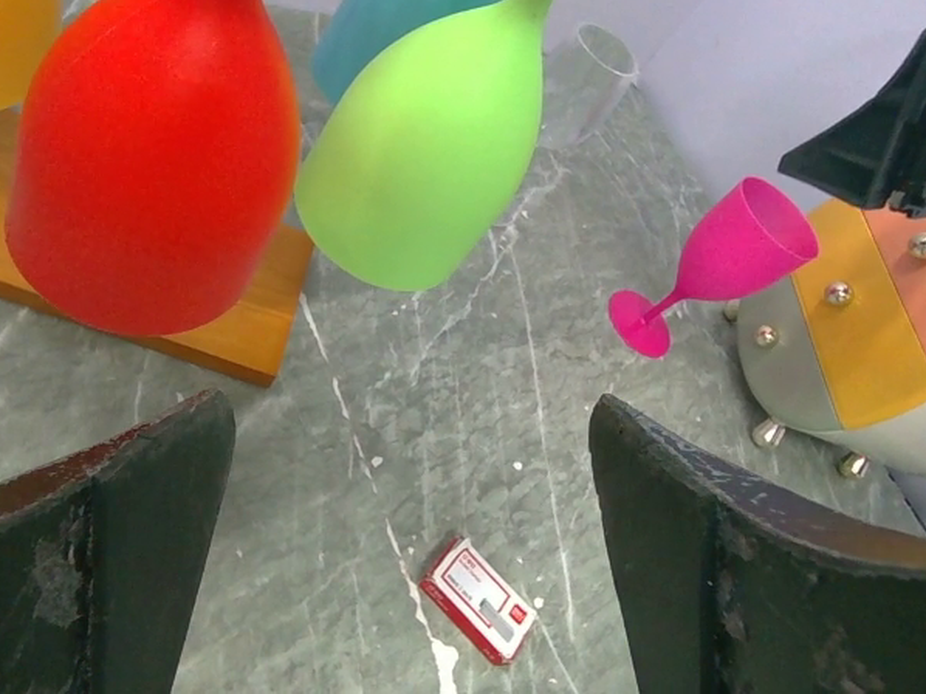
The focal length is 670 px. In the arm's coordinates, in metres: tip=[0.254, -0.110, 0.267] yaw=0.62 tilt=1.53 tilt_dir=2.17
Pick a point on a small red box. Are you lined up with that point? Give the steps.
Small red box: at (463, 584)
Going straight down, the gripper lands at: (185, 630)
Gap right in the picture: about 0.153 m
Gap up in the picture: about 0.040 m
Picture right, in the arm's axes = (cos(yaw), sin(yaw)) = (cos(0.62), sin(0.62)) = (0.814, 0.581)
Picture up, in the arm's axes = (-sin(yaw), cos(yaw)) = (-0.581, 0.814)
Move = gap right * picture right + gap up * picture up = 0.153 * (0.814, 0.581) + 0.040 * (-0.581, 0.814) = (0.101, 0.121) m
New position = tip + move = (0.254, -0.110) + (0.101, 0.121) = (0.355, 0.011) m
Length of the move = sqrt(0.101^2 + 0.121^2) = 0.158 m
Lined up (within 0.02 m)? 0.158 >= 0.02, so no
